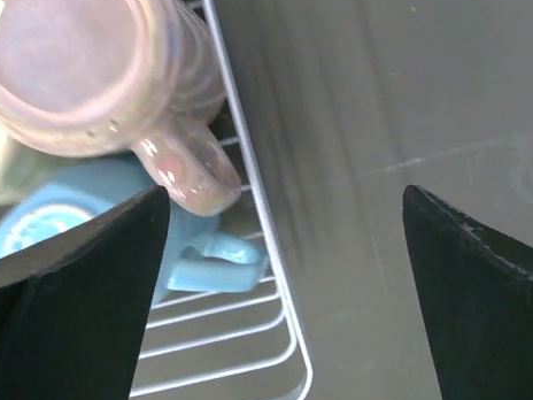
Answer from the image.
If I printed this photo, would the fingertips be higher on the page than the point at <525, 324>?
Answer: yes
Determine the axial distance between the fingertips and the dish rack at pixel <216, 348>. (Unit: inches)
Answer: around 0.2 in
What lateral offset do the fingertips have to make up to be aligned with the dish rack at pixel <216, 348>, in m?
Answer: left by 0.052 m
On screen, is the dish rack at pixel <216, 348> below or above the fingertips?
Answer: below
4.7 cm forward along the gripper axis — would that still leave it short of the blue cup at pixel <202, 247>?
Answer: no
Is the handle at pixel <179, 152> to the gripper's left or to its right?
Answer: left
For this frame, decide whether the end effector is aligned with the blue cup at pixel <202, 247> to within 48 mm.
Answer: no
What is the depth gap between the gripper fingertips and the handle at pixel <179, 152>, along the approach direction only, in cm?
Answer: around 3.8 cm
